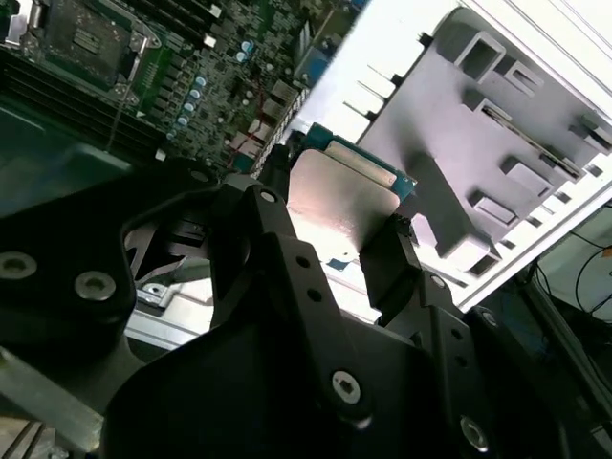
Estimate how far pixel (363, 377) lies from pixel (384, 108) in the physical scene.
Just about 33.0 centimeters.
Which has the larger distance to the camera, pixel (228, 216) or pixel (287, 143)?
Pixel (287, 143) is further.
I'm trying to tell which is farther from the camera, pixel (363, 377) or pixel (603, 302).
Pixel (603, 302) is more distant.
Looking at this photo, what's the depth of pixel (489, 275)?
49.7 centimeters, roughly.
